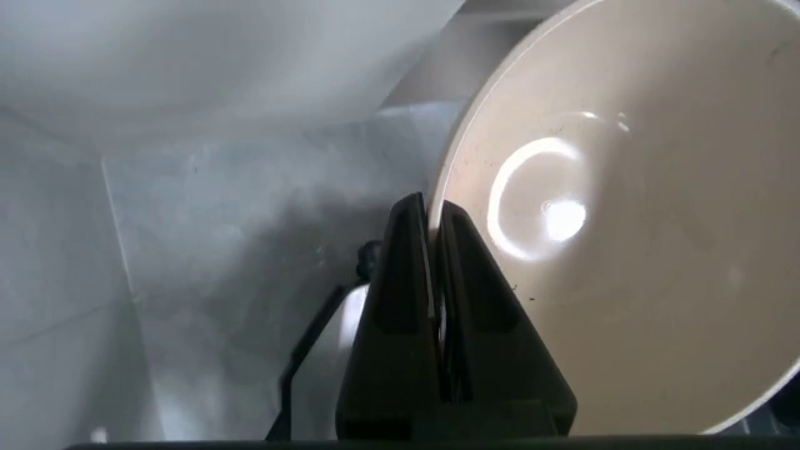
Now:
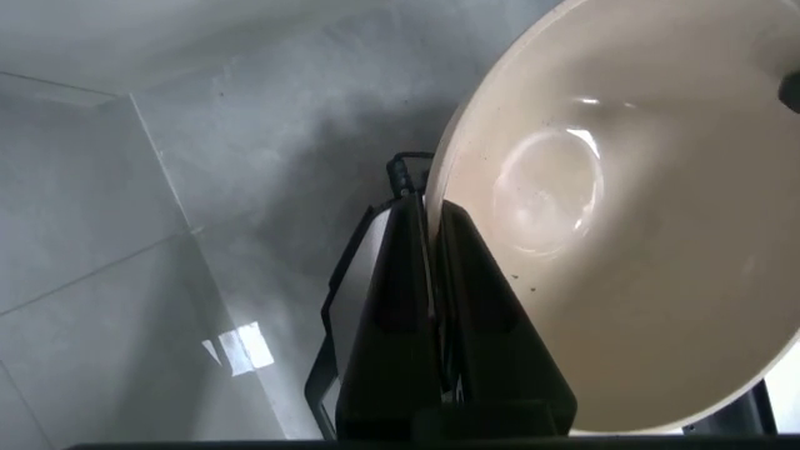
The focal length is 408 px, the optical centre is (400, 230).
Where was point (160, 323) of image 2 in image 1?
[98, 393]
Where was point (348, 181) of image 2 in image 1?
[303, 263]
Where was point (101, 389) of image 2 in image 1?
out of view
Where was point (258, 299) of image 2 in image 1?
[192, 376]
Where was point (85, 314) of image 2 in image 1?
[38, 374]
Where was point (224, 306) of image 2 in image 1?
[151, 382]
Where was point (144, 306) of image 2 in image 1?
[87, 373]
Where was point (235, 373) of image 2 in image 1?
out of view
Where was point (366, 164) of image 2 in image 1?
[322, 248]
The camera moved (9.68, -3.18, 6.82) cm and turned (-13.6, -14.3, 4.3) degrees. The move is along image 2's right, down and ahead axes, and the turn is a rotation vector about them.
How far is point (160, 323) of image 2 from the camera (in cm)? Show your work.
Match in image 1: (98, 393)
Lens distortion: small
Corrected for the turn = (98, 393) rotated by (13.6, 14.3, -4.3) degrees = (253, 290)
Disparity in x = 253 - 160 = 93 px
Pixels from centre = 253 - 400 = -147 px
Depth = (focal length × move right - pixels from centre × move ahead) / disparity = (408 × 9.68 - (-147) × 6.82) / 93 = (3949.44 - (-1002.54)) / 93 = 4951.98 / 93 = 53.2 cm
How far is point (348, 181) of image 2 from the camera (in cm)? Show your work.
Match in image 1: (303, 263)
Lens distortion: small
Corrected for the turn = (303, 263) rotated by (13.6, 14.3, -4.3) degrees = (406, 169)
Disparity in x = 406 - 348 = 58 px
Pixels from centre = 406 - 400 = 6 px
Depth = (focal length × move right - pixels from centre × move ahead) / disparity = (408 × 9.68 - 6 × 6.82) / 58 = (3949.44 - 40.92) / 58 = 3908.52 / 58 = 67.4 cm
